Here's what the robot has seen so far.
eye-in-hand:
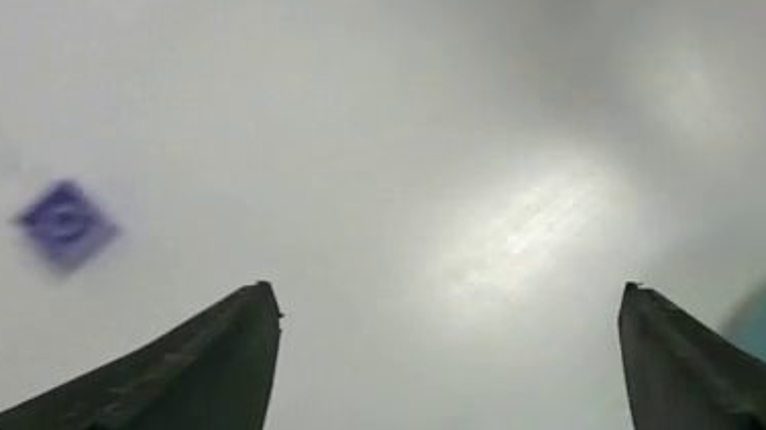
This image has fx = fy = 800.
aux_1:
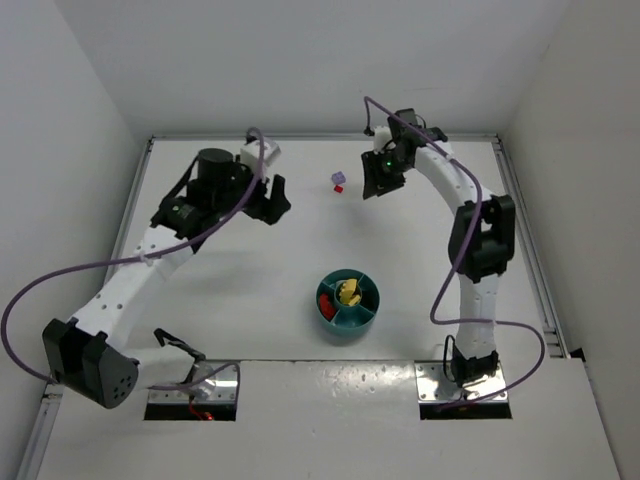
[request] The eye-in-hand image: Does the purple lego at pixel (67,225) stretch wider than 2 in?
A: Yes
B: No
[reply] B
